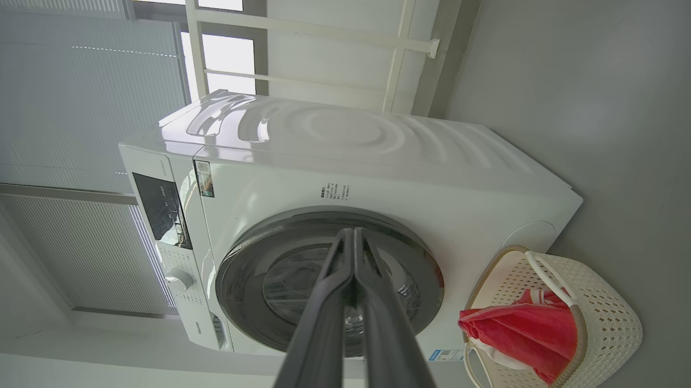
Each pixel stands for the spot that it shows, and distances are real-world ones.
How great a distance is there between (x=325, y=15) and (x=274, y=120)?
77.1 cm

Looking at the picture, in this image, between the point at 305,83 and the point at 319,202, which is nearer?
the point at 319,202

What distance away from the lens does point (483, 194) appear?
440 millimetres

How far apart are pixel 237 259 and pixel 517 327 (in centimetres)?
48.5

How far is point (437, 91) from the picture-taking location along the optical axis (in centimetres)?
108.7

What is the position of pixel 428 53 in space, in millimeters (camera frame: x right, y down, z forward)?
(354, -581, 1098)

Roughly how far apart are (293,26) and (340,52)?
0.715 ft

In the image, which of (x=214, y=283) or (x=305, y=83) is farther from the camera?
(x=305, y=83)

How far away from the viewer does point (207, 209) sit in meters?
0.460

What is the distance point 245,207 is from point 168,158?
14.0cm

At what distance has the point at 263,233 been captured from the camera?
453 millimetres

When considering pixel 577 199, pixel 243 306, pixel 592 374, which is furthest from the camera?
pixel 243 306

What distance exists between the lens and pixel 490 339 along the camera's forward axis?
0.458 metres

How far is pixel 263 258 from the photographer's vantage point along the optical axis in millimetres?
498

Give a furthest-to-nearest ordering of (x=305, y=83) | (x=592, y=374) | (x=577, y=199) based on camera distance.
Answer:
(x=305, y=83) → (x=577, y=199) → (x=592, y=374)

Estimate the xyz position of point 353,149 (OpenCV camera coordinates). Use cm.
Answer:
(1.9, -7.7, 47.6)

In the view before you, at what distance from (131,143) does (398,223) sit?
1.471 feet

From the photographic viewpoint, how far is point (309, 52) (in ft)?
3.703

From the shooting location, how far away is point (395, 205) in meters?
0.457

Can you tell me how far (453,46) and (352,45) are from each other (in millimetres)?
400

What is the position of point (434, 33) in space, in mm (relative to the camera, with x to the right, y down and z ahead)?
(382, -667, 1102)

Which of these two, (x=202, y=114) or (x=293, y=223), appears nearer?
(x=293, y=223)

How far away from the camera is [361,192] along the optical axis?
0.444 meters
